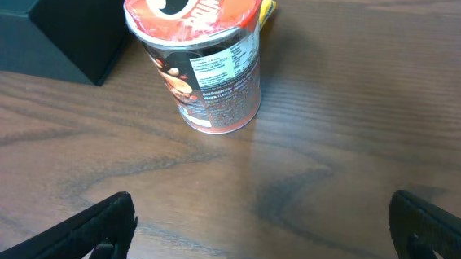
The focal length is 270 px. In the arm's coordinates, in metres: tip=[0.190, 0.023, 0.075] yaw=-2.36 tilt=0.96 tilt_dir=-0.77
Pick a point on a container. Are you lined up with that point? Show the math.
Container: pixel (190, 7)
Where the gripper would land if lowered straight down: (261, 237)
Gap right in the image: about -0.031 m
Gap up in the image: about 0.086 m
Image right, in the arm's axes = (cos(yaw), sin(yaw)) = (cos(-2.36), sin(-2.36)) = (-0.710, -0.704)
Image up, in the arm's axes = (-sin(yaw), cos(yaw)) = (0.704, -0.710)
Move = gap right * image right + gap up * image up = -0.031 * (-0.710, -0.704) + 0.086 * (0.704, -0.710) = (0.083, -0.039) m
New position = tip + move = (0.190, 0.023) + (0.083, -0.039) = (0.273, -0.016) m
Length of the move = sqrt(0.083^2 + (-0.039)^2) = 0.092 m
Lined up (within 0.02 m)? 0.092 >= 0.02, so no
